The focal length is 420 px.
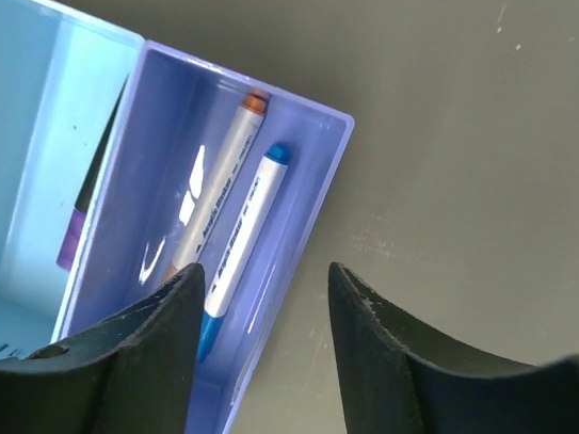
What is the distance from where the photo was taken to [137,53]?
136 millimetres

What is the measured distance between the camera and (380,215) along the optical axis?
0.217 m

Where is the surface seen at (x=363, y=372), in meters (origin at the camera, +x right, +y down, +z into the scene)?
(0.016, 0.035, 0.093)

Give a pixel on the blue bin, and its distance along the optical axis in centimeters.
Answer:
[20, 148], 20.6 centimeters

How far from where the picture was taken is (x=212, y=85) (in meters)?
0.202

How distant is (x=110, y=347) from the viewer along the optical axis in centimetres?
7.6

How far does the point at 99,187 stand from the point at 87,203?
0.215 feet

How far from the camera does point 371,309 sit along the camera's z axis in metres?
0.100

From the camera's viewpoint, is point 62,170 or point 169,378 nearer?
point 169,378

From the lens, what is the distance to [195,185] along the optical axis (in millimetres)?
213

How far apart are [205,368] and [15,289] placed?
116mm

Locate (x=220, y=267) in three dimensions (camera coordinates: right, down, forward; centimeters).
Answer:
(-3.6, 2.6, 21.6)

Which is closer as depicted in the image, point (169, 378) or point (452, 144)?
point (169, 378)

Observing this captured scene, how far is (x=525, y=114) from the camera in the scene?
0.669ft

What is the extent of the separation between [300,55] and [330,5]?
2.7 cm

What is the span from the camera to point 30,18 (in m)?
0.179

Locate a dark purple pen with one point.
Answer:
(79, 223)

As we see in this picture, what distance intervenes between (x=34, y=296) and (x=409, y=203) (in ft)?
0.696

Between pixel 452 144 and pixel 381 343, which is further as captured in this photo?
pixel 452 144
